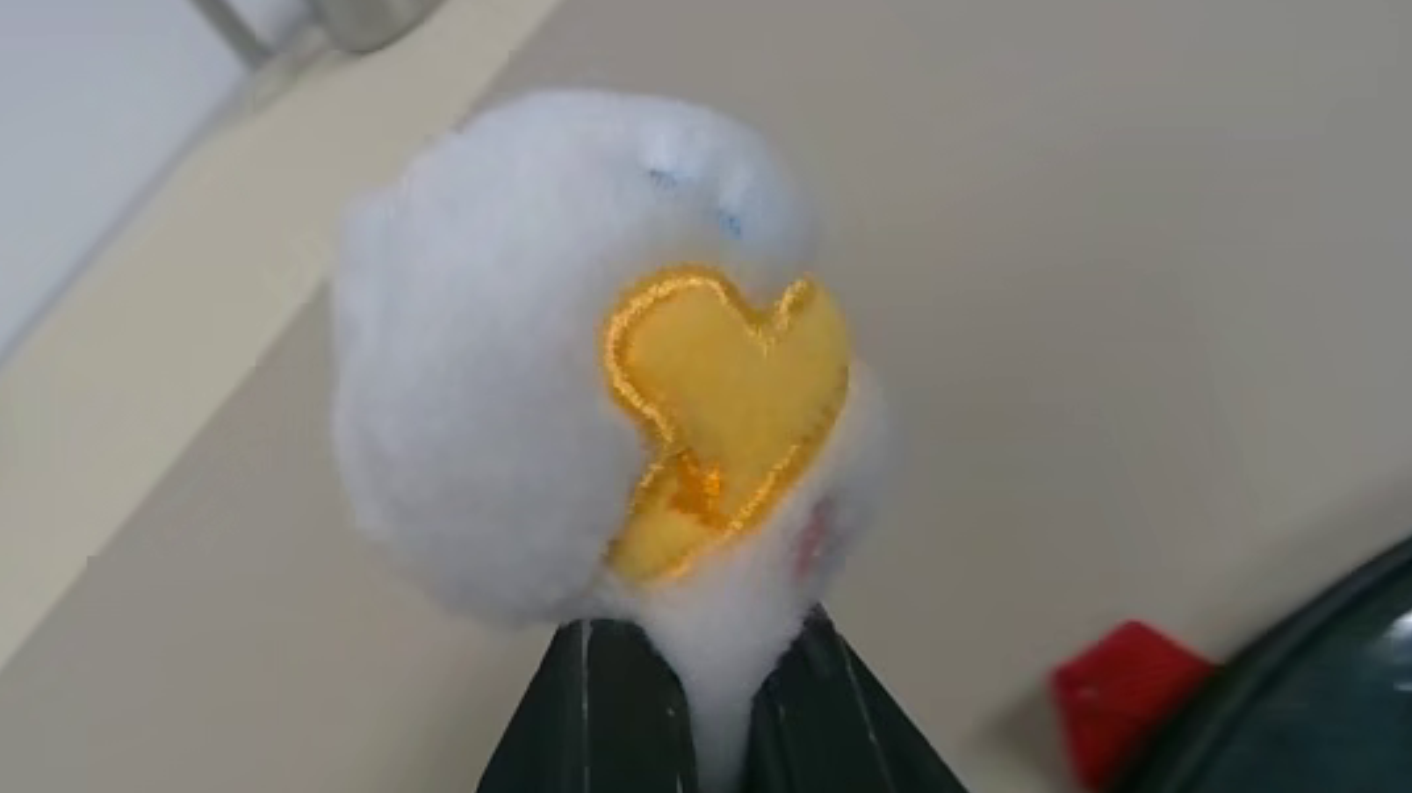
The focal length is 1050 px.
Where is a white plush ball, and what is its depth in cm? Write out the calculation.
Position in the image: (594, 422)
Edge pixels: (381, 189), (841, 567)
Apparent size = √((841 - 381)² + (567 - 189)²) = 595 px
Physical size ≈ 4.7 cm
Distance from the camera = focal length · physical size / apparent size = 1050 · 4.7 / 595 = 8.3 cm
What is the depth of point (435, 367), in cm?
7.7
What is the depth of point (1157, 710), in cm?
15.6
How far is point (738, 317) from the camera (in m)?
0.078
